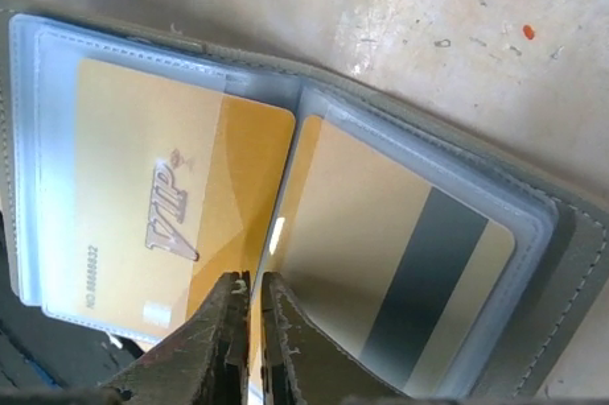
the gold card at (x=182, y=145), width
A. 11 millimetres
B. 53 millimetres
C. 19 millimetres
D. 31 millimetres
-> B
How far does the camera sit from the grey card holder?
A. 341 millimetres
B. 191 millimetres
C. 107 millimetres
D. 608 millimetres
-> C
Depth to the gold card at (x=182, y=145), please.
A. 246 millimetres
B. 737 millimetres
C. 142 millimetres
D. 425 millimetres
-> C
